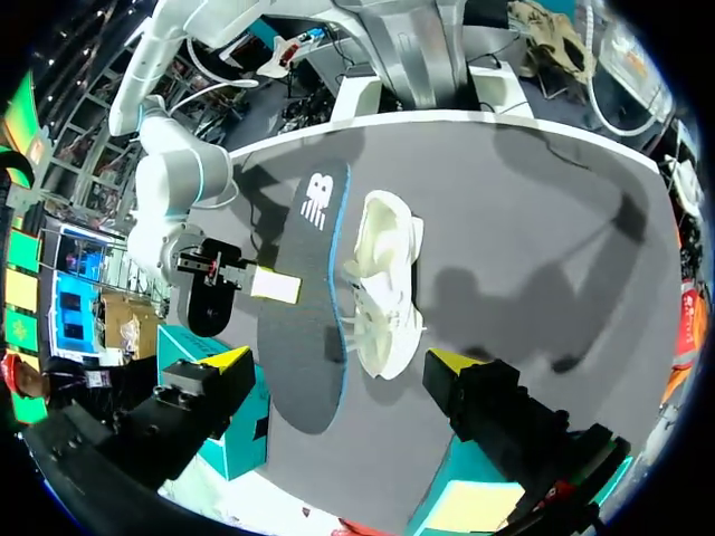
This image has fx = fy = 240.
Distance (the surface at [247, 76], the insole at [307, 324]) ... 348.0cm
lens-to-shoe at [385, 280] distance ... 26.5cm
true distance the surface at [410, 204] to the shoe at [385, 280] ... 21.8cm
the insole at [307, 324] depth from viewpoint ... 18.9cm
further back: the surface at [247, 76] or the surface at [390, 305] ... the surface at [247, 76]
the surface at [425, 223] or the surface at [264, 99] farther away ... the surface at [264, 99]
the surface at [390, 305] / the surface at [264, 99] distance ... 289.2cm
